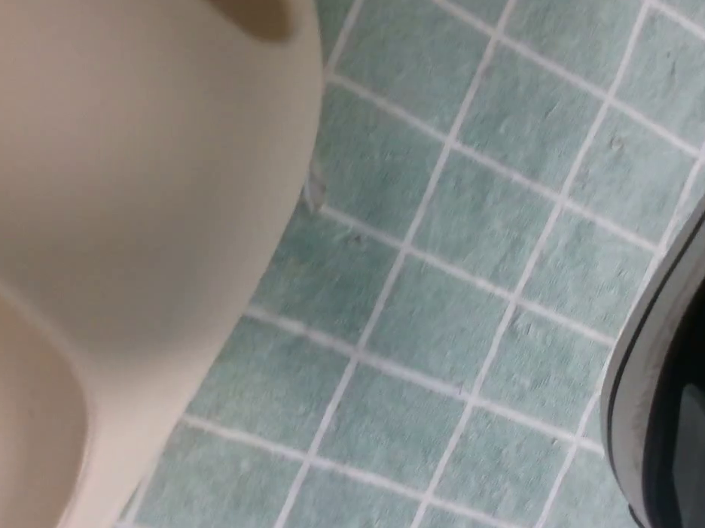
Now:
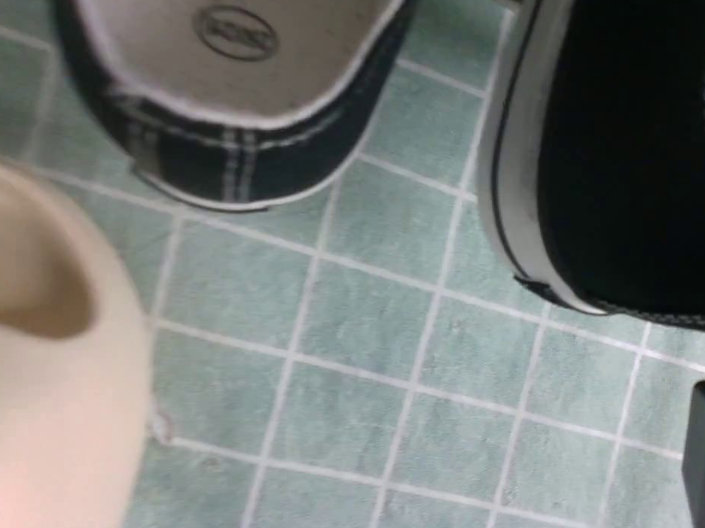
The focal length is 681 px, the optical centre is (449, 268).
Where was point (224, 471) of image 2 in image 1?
[365, 250]
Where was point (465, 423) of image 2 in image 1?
[606, 255]
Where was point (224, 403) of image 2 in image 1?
[379, 177]
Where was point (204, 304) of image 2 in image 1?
[378, 67]
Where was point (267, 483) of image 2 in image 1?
[403, 273]
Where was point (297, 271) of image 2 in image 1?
[475, 52]
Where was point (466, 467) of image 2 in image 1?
[598, 301]
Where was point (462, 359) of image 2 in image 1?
[615, 187]
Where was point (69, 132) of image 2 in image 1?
out of view
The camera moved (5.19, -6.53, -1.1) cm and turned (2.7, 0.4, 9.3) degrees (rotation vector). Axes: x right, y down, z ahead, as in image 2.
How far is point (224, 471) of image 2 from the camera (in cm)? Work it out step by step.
Match in image 1: (365, 250)
Lens distortion: small
Without the rotation = (365, 250) rotated by (-2.7, -0.4, -9.3) degrees = (361, 296)
Disparity in y = 296 - 471 = -175 px
Pixels from centre = 296 - 268 = 28 px
Depth = (focal length * move down - pixels from centre * move ahead) / disparity = (681 * (-6.53) - 28 * (-1.1)) / (-175) = (-4446.93 - (-30.8)) / (-175) = -4416.13 / (-175) = 25.2 cm
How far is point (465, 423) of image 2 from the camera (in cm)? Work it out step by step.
Match in image 1: (606, 255)
Lens distortion: small
Without the rotation = (606, 255) rotated by (-2.7, -0.4, -9.3) degrees = (599, 262)
Disparity in y = 262 - 423 = -161 px
Pixels from centre = 262 - 268 = -6 px
Depth = (focal length * move down - pixels from centre * move ahead) / disparity = (681 * (-6.53) - (-6) * (-1.1)) / (-161) = (-4446.93 - 6.6) / (-161) = -4453.53 / (-161) = 27.7 cm
